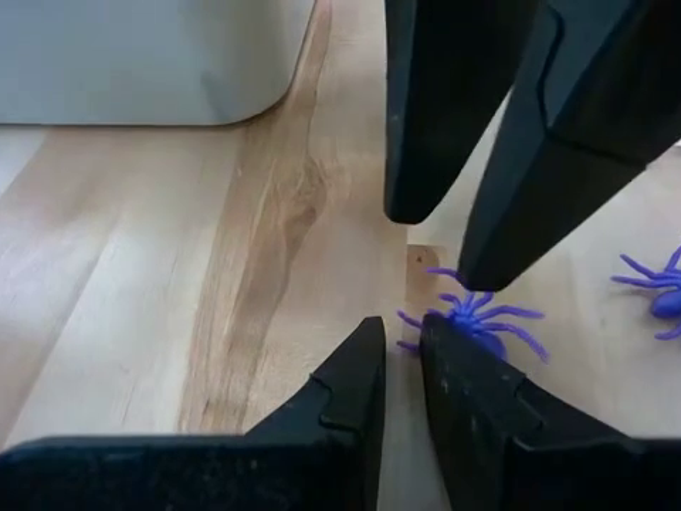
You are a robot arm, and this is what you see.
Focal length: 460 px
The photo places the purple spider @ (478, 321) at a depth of 112 millimeters.
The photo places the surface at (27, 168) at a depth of 159 millimeters.
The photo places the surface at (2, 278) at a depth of 134 millimeters.
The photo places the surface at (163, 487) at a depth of 37 millimeters.
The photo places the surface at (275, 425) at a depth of 60 millimeters.
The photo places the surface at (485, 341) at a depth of 109 millimeters.
